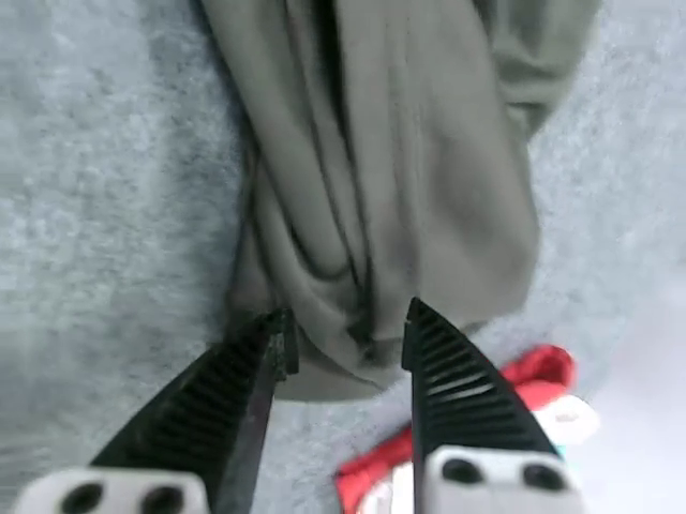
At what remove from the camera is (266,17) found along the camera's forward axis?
105mm

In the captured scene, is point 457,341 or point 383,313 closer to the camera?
point 457,341

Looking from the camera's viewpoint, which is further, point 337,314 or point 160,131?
point 337,314

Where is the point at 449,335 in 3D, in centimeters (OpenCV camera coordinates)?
(2.7, 2.0, 11.6)

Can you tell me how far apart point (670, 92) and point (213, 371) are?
0.28m

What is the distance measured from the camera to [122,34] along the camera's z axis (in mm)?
113

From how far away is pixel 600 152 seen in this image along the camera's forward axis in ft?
0.83

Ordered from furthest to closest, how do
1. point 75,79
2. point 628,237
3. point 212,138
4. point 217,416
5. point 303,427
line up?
point 628,237
point 303,427
point 212,138
point 75,79
point 217,416

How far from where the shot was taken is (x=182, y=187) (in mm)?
139

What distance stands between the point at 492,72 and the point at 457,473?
90 millimetres

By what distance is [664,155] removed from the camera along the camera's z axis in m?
0.29

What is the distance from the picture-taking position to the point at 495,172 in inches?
4.96

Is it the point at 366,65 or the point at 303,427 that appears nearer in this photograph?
the point at 366,65

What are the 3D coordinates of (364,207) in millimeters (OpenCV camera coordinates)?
(7, -11, 128)

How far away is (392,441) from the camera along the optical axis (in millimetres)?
268

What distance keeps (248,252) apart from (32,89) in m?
0.07

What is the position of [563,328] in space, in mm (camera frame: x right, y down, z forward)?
(161, 55, 347)

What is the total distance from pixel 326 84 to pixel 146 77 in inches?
1.77

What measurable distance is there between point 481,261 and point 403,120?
51mm

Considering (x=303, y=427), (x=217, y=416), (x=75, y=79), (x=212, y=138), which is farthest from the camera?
(x=303, y=427)

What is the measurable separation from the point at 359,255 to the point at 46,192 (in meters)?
0.08

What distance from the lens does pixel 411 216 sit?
0.431 ft

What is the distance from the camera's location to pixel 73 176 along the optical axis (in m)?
0.12
